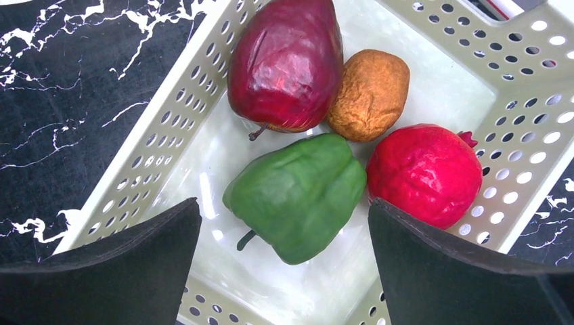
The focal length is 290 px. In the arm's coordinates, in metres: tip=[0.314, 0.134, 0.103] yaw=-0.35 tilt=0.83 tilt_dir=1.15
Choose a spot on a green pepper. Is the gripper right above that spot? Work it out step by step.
Green pepper: at (294, 194)
Where the gripper would land: (270, 195)
Gap right in the picture ≈ 0.014 m
Gap up in the picture ≈ 0.000 m
Picture right, in the arm's axes = (cos(yaw), sin(yaw)) = (cos(-0.35), sin(-0.35)) = (0.939, -0.343)
Picture up, in the arm's axes = (-sin(yaw), cos(yaw)) = (0.343, 0.939)
Move = gap right * picture right + gap up * picture up = 0.014 * (0.939, -0.343) + 0.000 * (0.343, 0.939) = (0.013, -0.005) m
Goal = tip + move = (0.314, 0.134) + (0.013, -0.005) = (0.327, 0.129) m
Distance to move = sqrt(0.013^2 + (-0.005)^2) = 0.014 m
Lined up (within 0.02 m)? 0.014 < 0.02, so yes
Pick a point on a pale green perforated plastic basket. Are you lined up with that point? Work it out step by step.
Pale green perforated plastic basket: at (493, 84)
Where the gripper would land: (270, 195)
Gap right in the picture ≈ 0.184 m
Gap up in the picture ≈ 0.078 m
Picture right, in the arm's axes = (cos(yaw), sin(yaw)) = (cos(-0.35), sin(-0.35)) = (0.939, -0.343)
Picture up, in the arm's axes = (-sin(yaw), cos(yaw)) = (0.343, 0.939)
Move = gap right * picture right + gap up * picture up = 0.184 * (0.939, -0.343) + 0.078 * (0.343, 0.939) = (0.200, 0.010) m
Goal = tip + move = (0.314, 0.134) + (0.200, 0.010) = (0.514, 0.144) m
Distance to move = sqrt(0.200^2 + 0.010^2) = 0.200 m
Lined up (within 0.02 m)? 0.200 >= 0.02, so no
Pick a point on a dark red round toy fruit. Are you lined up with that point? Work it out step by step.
Dark red round toy fruit: at (423, 166)
Where the gripper would land: (270, 195)
Gap right in the picture ≈ 0.092 m
Gap up in the picture ≈ 0.016 m
Picture right, in the arm's axes = (cos(yaw), sin(yaw)) = (cos(-0.35), sin(-0.35)) = (0.939, -0.343)
Picture up, in the arm's axes = (-sin(yaw), cos(yaw)) = (0.343, 0.939)
Move = gap right * picture right + gap up * picture up = 0.092 * (0.939, -0.343) + 0.016 * (0.343, 0.939) = (0.092, -0.017) m
Goal = tip + move = (0.314, 0.134) + (0.092, -0.017) = (0.406, 0.117) m
Distance to move = sqrt(0.092^2 + (-0.017)^2) = 0.094 m
Lined up (within 0.02 m)? 0.094 >= 0.02, so no
